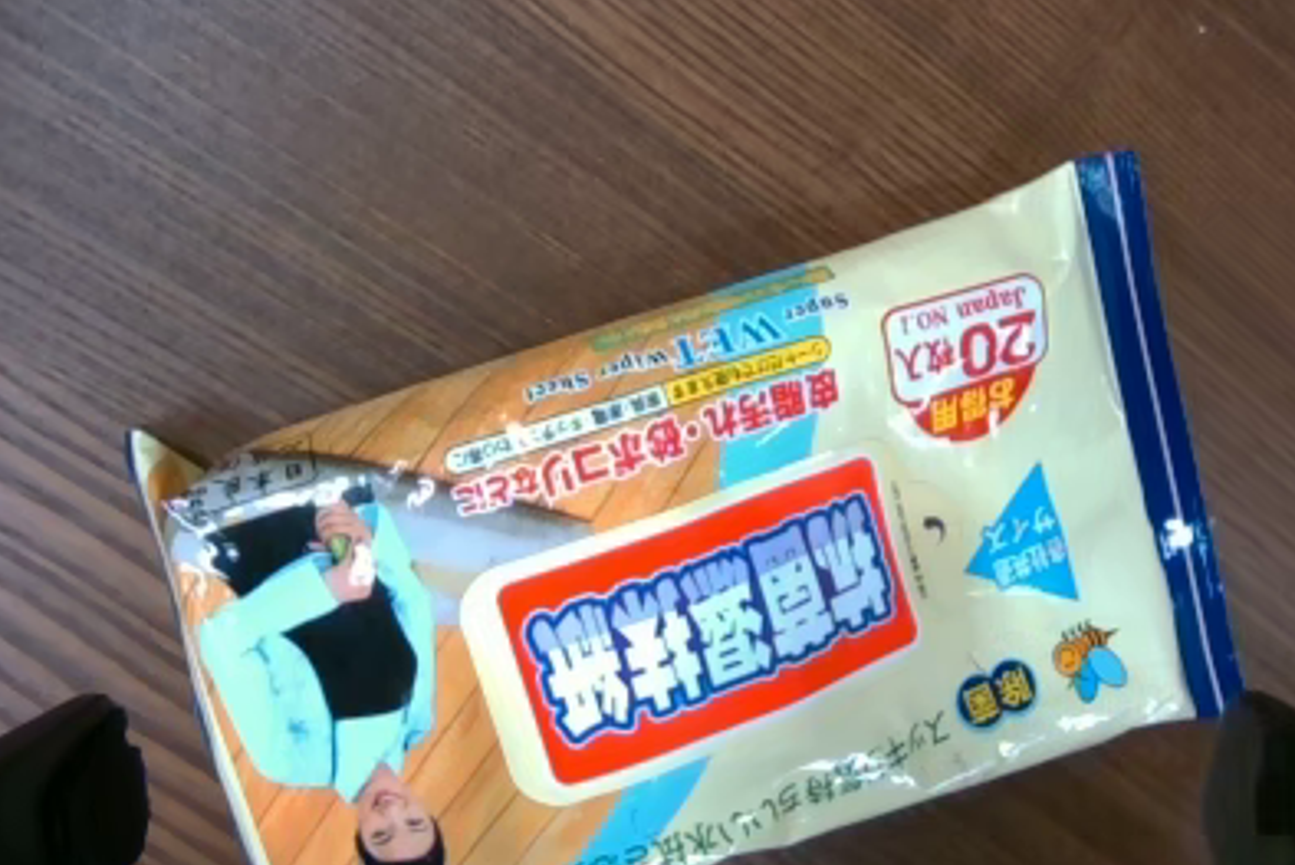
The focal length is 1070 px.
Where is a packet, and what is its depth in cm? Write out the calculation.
Position in the image: (744, 570)
Edges: (209, 732), (1188, 450)
Size in pixels = √((1188 − 209)² + (732 − 450)²) = 1019 px
Real size ≈ 21.7 cm
Distance from the camera = focal length × real size ÷ size in pixels = 1070 × 21.7 ÷ 1019 = 22.8 cm
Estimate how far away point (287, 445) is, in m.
0.207
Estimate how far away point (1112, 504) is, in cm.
24.1
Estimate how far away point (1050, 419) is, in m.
0.236
